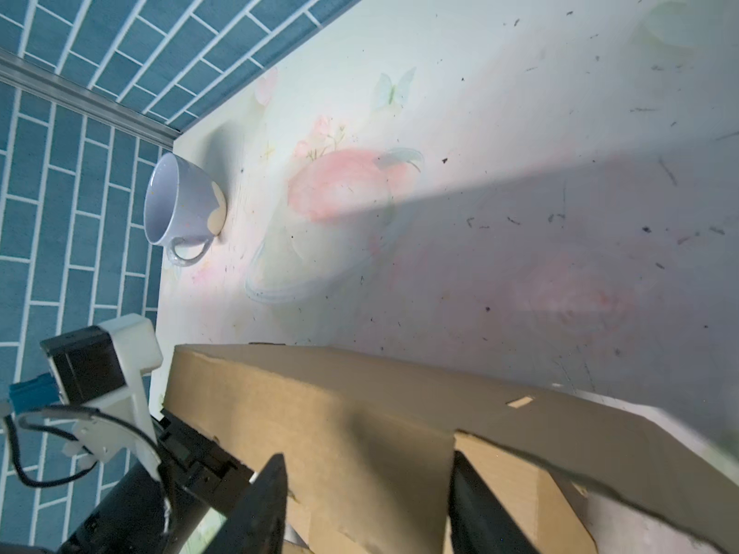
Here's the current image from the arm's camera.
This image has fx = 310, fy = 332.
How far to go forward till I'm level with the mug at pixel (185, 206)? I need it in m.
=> 0.349 meters along the approach axis.
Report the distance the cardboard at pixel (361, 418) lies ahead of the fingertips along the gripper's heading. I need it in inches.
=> Looks like 0.6 inches.
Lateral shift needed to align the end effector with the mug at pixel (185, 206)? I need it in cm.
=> My estimate is 22.4 centimeters left.
